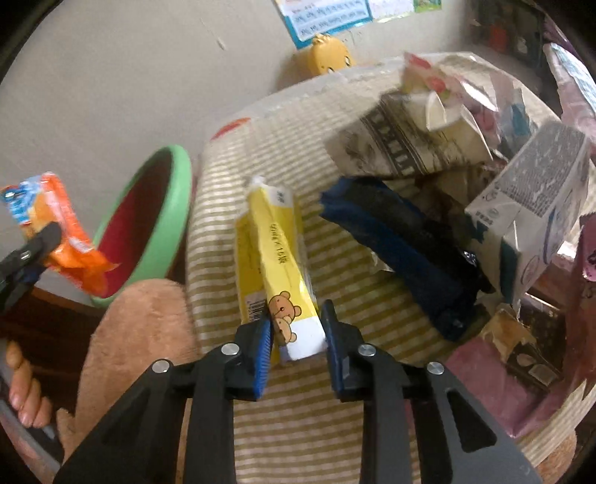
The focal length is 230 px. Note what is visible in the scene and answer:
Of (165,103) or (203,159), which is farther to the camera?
(165,103)

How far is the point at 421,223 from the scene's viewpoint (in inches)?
3.94

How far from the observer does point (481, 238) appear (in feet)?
0.257

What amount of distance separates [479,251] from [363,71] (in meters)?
0.295

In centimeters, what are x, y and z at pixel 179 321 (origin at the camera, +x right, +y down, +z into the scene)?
(-8.8, 5.1, 14.6)

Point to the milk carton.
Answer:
[536,209]

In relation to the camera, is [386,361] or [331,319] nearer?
[386,361]

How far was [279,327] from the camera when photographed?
0.095 m

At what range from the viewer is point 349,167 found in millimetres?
120

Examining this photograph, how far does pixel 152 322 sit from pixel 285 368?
9.8 centimetres

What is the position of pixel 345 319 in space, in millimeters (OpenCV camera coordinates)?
(30, 44, 139)

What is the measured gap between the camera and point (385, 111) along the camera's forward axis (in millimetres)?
99

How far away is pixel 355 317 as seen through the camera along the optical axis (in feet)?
0.452

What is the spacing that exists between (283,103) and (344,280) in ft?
0.802

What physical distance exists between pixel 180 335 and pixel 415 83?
0.220 m

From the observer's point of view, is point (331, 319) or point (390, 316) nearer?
point (331, 319)

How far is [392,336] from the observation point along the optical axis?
0.125 m

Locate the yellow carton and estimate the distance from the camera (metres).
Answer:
(279,261), 0.106 metres

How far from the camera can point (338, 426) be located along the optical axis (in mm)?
113
